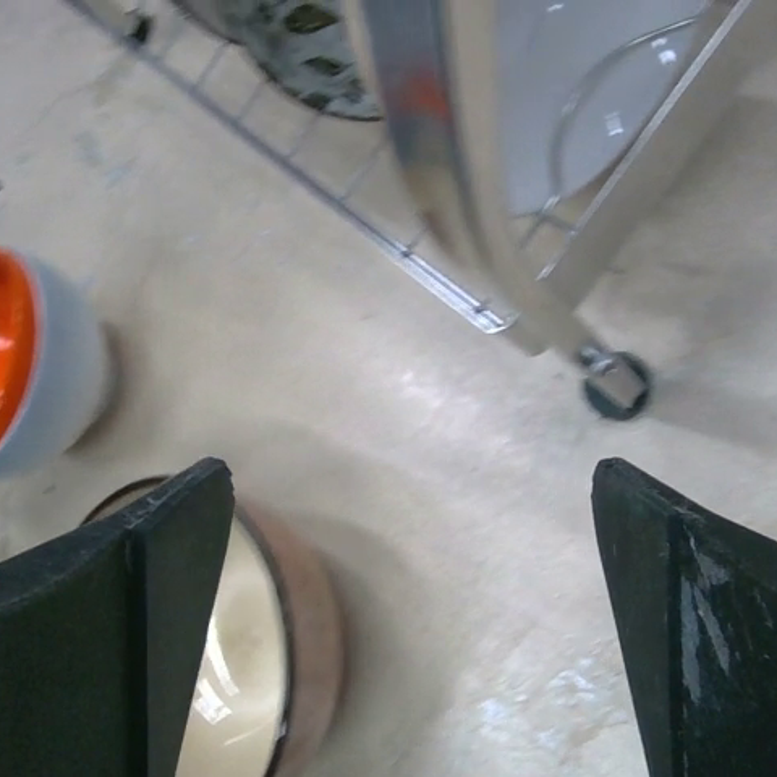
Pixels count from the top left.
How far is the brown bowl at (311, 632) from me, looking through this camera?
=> ~0.233 m
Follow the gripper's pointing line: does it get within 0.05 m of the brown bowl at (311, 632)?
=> no
